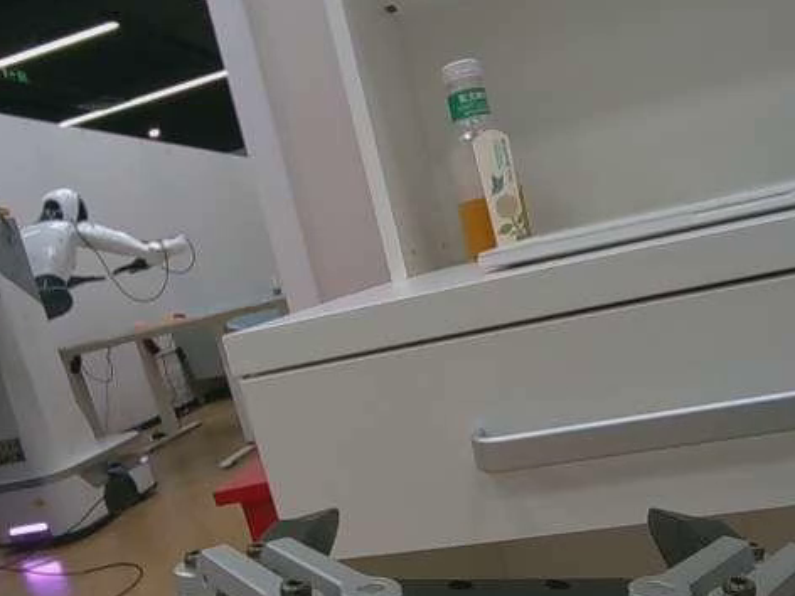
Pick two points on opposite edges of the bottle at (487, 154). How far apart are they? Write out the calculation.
Real size: about 6.1 cm
Edge pixels: (451, 162), (510, 150)
Size in pixels = sqrt((510 - 451)^2 + (162 - 150)^2) = 60 px
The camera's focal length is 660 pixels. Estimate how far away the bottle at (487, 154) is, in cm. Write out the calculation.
Depth = focal length * real size / size in pixels = 660 * 6.1 / 60 = 67.1 cm
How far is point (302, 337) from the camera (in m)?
0.366
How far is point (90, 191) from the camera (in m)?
4.458
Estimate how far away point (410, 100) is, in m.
0.838
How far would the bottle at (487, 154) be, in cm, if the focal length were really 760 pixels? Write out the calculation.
Depth = focal length * real size / size in pixels = 760 * 6.1 / 60 = 77.3 cm
